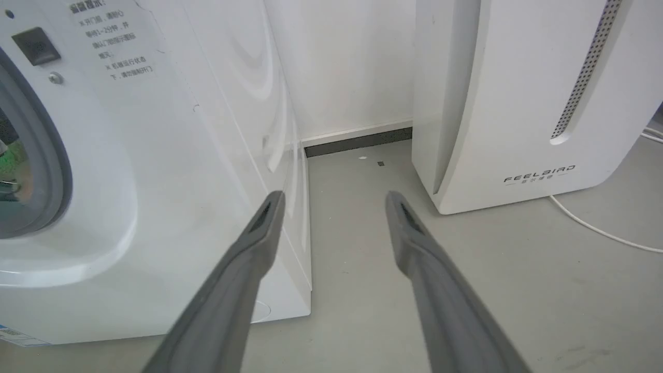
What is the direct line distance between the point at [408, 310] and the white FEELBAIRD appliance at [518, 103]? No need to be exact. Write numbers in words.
Thirty-eight centimetres.
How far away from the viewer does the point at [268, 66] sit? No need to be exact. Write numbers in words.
Forty-eight centimetres.
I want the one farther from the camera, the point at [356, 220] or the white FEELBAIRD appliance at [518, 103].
The point at [356, 220].
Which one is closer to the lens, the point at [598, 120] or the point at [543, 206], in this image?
The point at [598, 120].
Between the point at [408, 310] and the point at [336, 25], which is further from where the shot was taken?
The point at [336, 25].
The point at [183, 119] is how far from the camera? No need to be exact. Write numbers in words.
Nineteen centimetres.
